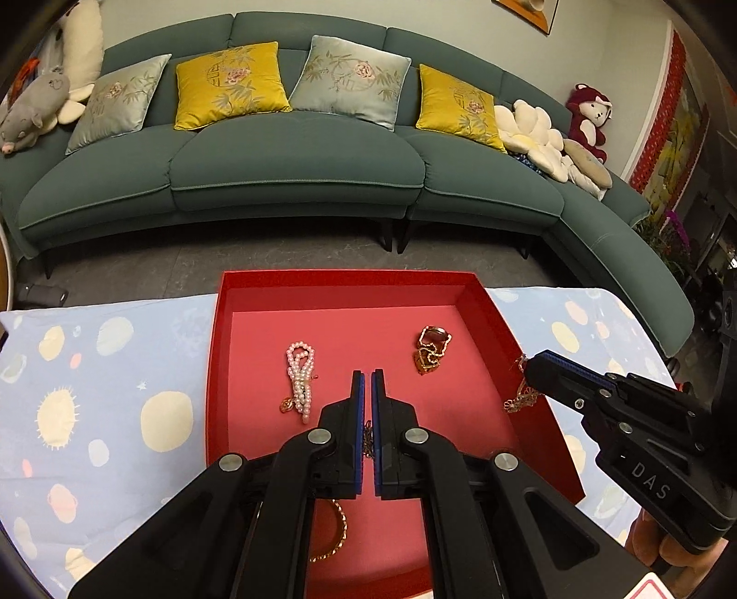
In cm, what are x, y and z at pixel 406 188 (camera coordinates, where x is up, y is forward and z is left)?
(34.1, 74.7, -10.0)

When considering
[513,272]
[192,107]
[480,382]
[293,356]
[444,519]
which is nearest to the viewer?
[444,519]

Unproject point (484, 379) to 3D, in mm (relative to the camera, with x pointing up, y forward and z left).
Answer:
(-66, 250, -109)

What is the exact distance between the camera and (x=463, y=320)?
295 mm

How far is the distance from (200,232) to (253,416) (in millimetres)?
960

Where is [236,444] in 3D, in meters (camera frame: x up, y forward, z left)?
(-0.094, 0.167, 0.093)

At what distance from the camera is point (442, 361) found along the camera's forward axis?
256 millimetres

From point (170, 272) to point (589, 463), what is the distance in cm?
106.4

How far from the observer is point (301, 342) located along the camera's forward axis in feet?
0.746

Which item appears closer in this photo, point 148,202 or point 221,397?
point 221,397

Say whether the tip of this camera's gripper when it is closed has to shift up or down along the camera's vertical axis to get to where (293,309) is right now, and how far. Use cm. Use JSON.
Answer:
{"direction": "up", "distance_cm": 3.5}

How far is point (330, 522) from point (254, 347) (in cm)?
14.8

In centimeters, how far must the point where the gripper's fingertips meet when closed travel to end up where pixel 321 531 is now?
11.1

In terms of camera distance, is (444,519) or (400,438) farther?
(400,438)

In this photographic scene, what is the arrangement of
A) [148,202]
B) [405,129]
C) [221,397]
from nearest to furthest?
[221,397] → [148,202] → [405,129]

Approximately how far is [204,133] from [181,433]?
83.4 centimetres

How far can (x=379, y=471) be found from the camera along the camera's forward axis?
71mm

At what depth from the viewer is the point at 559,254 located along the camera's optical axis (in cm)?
103.2

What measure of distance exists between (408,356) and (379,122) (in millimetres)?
988

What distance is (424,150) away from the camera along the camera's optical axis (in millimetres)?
791

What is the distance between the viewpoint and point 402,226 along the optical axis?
100.5 centimetres

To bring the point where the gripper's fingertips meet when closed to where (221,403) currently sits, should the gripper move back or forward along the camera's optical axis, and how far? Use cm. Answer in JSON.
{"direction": "forward", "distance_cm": 3.8}

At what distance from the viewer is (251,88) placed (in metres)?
0.697

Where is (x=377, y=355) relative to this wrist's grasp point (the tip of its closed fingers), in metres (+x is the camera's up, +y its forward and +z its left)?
(-0.005, 0.115, -0.007)

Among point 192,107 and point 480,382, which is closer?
point 480,382

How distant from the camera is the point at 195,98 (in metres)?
0.630

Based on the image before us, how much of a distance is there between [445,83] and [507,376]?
1261 mm
